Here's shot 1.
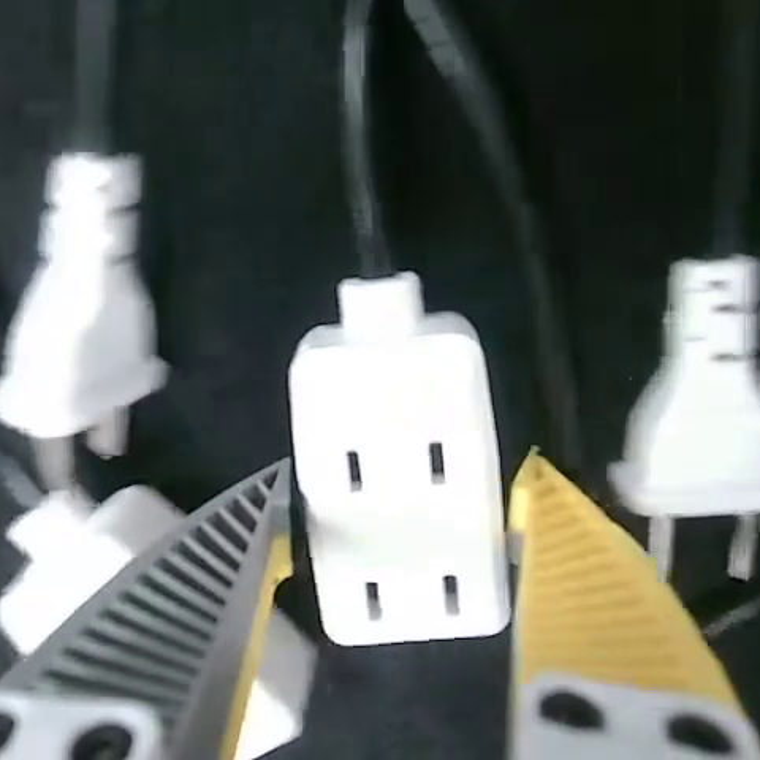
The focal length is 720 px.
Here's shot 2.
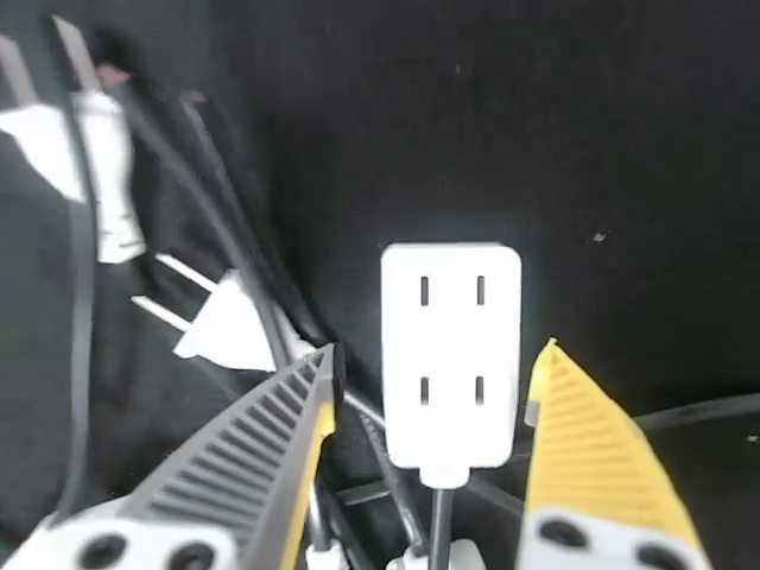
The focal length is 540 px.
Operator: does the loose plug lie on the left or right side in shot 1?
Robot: right
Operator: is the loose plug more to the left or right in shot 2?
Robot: left
